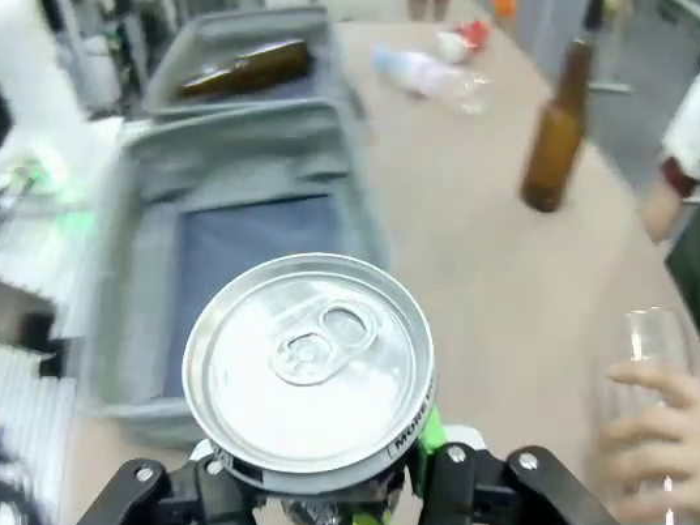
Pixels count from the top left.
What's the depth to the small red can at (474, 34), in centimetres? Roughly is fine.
72 cm
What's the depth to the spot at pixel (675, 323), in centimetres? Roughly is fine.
40 cm
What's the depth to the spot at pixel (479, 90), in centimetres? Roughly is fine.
65 cm
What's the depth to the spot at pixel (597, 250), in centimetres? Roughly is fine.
46 cm
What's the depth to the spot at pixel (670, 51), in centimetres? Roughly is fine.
237 cm
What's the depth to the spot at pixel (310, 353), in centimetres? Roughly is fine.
11 cm
